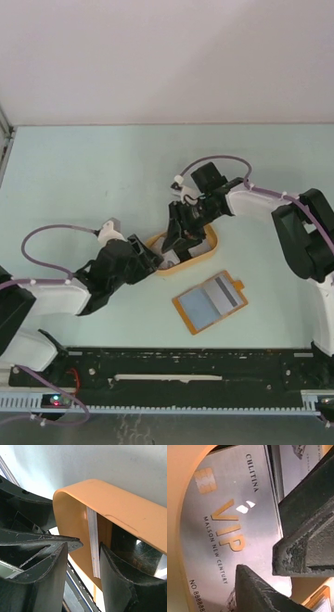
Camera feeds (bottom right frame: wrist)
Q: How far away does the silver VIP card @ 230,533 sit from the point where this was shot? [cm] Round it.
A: 15cm
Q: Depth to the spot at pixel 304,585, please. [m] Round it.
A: 0.24m
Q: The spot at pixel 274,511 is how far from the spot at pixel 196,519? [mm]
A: 43mm
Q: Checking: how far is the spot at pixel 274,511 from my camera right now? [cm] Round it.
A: 17cm
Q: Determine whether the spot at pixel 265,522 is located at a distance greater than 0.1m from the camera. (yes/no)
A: yes
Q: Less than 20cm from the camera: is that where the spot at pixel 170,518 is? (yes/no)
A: yes
